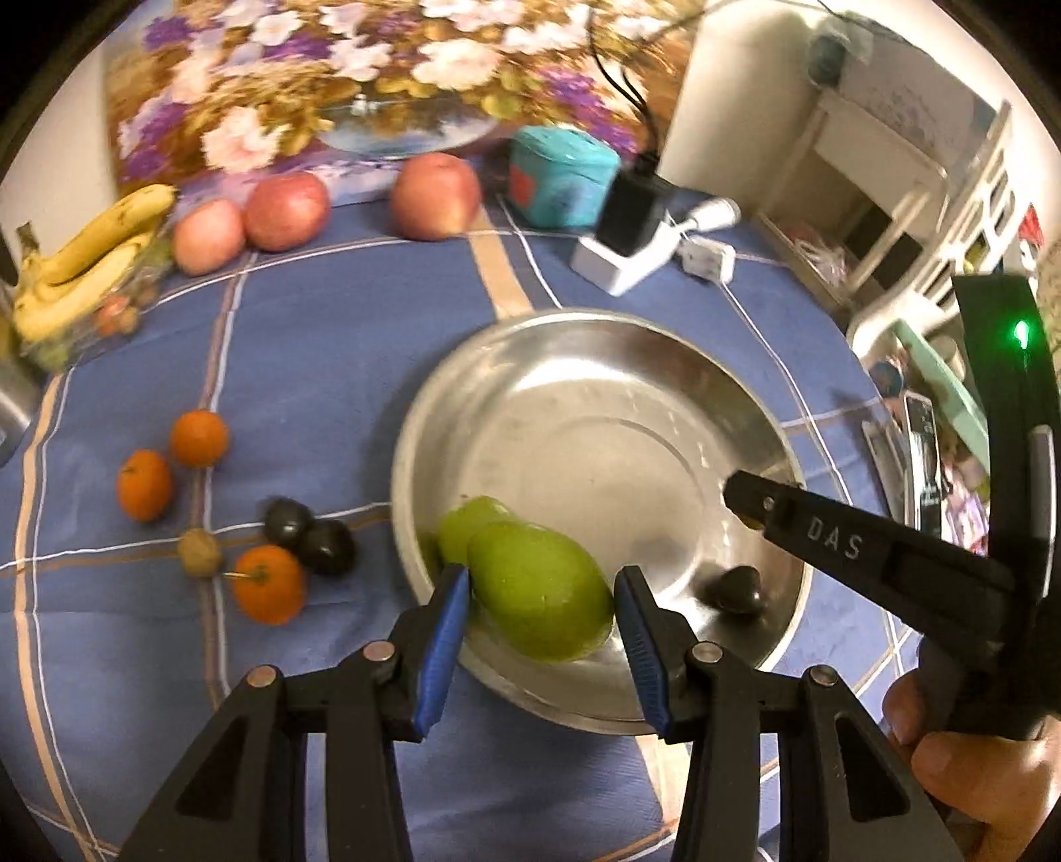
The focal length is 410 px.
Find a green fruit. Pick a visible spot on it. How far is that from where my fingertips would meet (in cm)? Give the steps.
Where the fingertips would meet: at (536, 571), depth ≈ 13.1 cm
Green fruit: at (539, 585), depth ≈ 11.0 cm
Ahead = object depth − fingertip depth = 11.0 − 13.1 = -2.1 cm
Right of the fingertips ≈ 0.1 cm
Down from the fingertips ≈ -0.2 cm
Distance = √(ahead² + right² + down²) = √((-2.1)² + 0.1² + (-0.2)²) = 2.1 cm
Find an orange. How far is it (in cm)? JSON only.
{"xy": [197, 441], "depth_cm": 15.9}
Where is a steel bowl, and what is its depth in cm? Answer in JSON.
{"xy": [595, 423], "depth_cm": 24.2}
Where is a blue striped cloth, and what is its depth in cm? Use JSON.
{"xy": [311, 348], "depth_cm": 22.3}
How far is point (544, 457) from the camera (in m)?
0.226
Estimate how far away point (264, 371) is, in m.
0.210
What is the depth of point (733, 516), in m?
0.234
